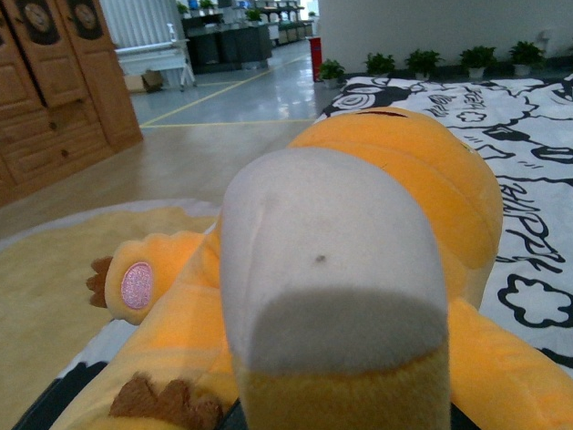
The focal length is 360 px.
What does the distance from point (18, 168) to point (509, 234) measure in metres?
2.62

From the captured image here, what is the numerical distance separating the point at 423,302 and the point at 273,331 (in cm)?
3.8

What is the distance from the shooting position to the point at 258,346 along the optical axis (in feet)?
0.30

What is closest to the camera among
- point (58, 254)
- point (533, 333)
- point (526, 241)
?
point (533, 333)

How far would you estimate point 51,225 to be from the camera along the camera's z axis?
1843 mm

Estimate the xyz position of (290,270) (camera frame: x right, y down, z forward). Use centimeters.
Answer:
(0.1, 1.4, 9.0)

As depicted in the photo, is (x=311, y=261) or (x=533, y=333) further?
(x=533, y=333)

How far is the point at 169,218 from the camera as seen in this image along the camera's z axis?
67.72 inches

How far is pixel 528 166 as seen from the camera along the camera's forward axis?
0.60 metres

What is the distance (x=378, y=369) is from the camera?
88 millimetres

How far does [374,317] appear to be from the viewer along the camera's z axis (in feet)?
0.28

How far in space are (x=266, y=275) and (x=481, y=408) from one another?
9.3cm

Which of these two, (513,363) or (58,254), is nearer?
(513,363)

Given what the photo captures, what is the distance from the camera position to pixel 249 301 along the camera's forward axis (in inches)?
3.68

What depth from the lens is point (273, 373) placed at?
9.0 centimetres

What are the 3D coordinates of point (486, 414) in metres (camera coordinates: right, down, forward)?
(0.068, 0.068, 0.121)

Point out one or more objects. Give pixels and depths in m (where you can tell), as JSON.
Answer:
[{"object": "wooden wardrobe", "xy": [48, 87]}, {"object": "plush animal", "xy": [358, 271], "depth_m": 0.089}]

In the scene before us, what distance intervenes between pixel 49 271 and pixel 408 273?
173.4 centimetres
